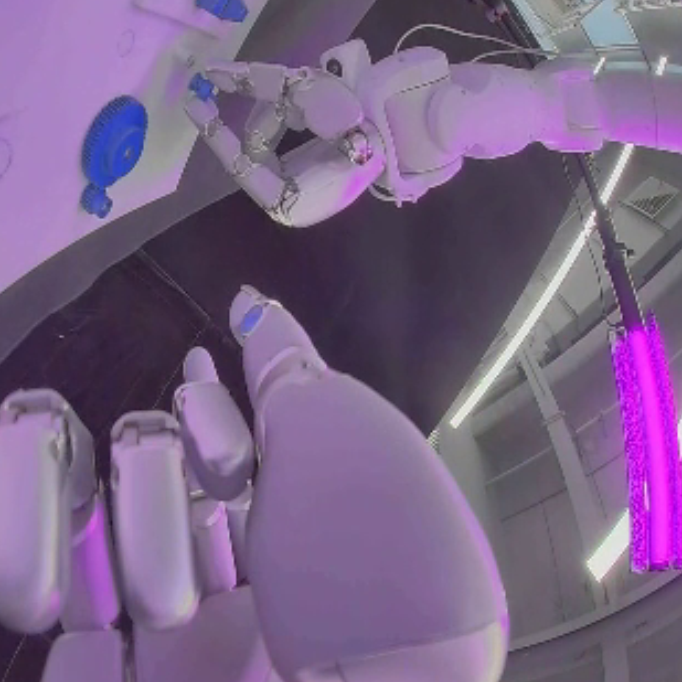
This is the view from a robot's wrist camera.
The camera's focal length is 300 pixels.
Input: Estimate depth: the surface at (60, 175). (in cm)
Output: 14.2cm.
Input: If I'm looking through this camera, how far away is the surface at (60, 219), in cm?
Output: 16.5cm.
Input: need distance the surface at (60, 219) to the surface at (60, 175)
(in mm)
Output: 37mm.
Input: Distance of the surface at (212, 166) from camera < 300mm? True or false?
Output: False.
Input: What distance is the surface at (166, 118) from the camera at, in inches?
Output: 9.2in.
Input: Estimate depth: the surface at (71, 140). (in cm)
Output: 13.6cm.
